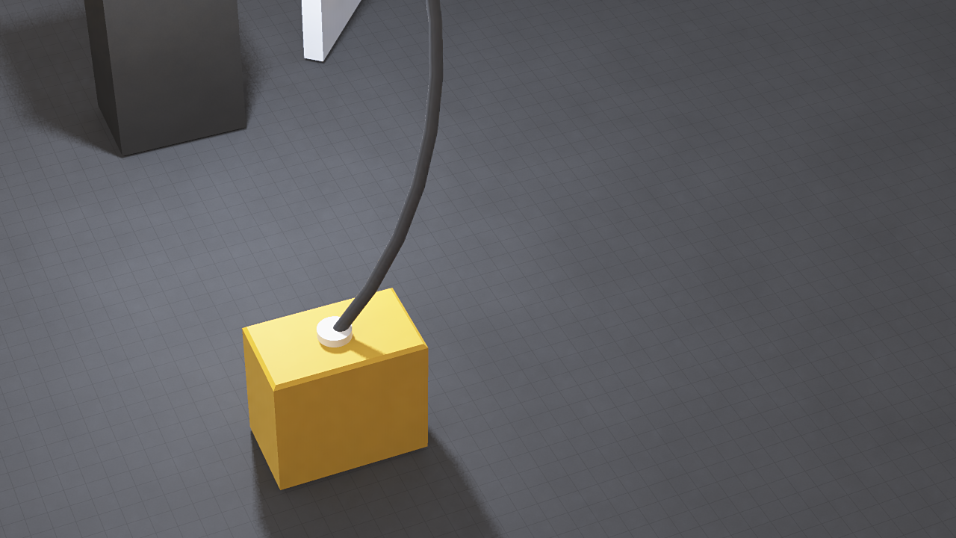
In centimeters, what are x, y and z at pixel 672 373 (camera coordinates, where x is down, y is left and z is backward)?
(6.0, -11.3, -112.5)

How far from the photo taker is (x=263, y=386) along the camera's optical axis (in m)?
1.020

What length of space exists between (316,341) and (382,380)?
4.1 cm

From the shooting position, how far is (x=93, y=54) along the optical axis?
126.9 cm

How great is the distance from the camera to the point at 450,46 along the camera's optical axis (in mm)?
1370

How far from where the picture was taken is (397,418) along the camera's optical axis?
3.443ft

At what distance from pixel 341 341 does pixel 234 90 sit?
306mm

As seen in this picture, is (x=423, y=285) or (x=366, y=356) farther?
(x=423, y=285)

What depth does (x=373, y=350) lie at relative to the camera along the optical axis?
1019mm

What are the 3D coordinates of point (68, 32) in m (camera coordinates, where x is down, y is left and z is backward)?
(-0.168, 0.290, -1.374)

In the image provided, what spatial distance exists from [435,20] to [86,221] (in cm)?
34.3

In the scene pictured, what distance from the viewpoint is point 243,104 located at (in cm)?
127.8

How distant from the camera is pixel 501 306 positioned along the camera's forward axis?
1165 mm

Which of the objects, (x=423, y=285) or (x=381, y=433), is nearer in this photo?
(x=381, y=433)

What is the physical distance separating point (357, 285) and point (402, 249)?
4.3cm

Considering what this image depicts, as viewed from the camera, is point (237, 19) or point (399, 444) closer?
point (399, 444)

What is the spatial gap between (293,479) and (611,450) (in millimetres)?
177

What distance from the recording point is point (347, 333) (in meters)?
1.022

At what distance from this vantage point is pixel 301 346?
1.021 meters

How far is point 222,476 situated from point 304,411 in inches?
2.89

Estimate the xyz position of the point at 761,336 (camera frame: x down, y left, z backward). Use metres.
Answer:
(0.040, -0.168, -1.150)
